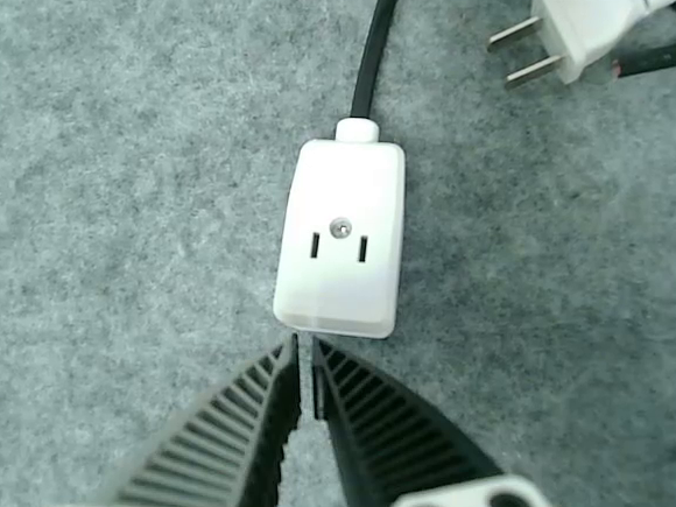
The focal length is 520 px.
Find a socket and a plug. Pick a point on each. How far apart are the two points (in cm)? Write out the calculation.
Socket: pixel (338, 253), depth ≈ 12.9 cm
Plug: pixel (571, 23), depth ≈ 13.5 cm
Gap across the image ≈ 8.4 cm
Depth gap = 13.5 - 12.9 = 0.6 cm
Total distance = sqrt(gap across the image^2 + depth gap^2) = sqrt(8.4^2 + 0.6^2) = 8.4 cm
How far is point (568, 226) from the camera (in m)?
0.144
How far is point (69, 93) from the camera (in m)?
0.166
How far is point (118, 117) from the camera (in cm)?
16.4
